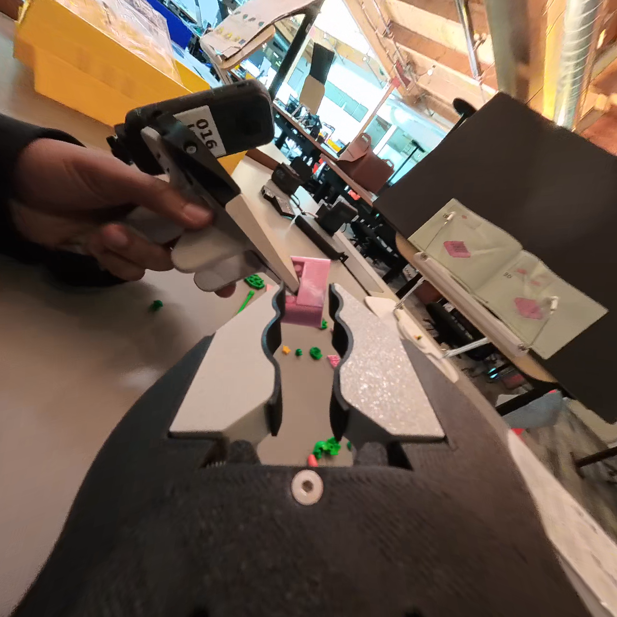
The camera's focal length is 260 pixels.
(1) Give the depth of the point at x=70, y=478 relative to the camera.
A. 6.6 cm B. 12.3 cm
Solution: B
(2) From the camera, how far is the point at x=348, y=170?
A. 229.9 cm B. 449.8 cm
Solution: A
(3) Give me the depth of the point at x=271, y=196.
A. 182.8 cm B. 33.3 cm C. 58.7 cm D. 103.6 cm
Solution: C
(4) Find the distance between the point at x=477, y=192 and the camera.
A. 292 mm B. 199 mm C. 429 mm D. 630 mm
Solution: C
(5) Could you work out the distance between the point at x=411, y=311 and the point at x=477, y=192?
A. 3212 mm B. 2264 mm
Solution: A
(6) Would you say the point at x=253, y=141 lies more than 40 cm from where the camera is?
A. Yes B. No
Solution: B
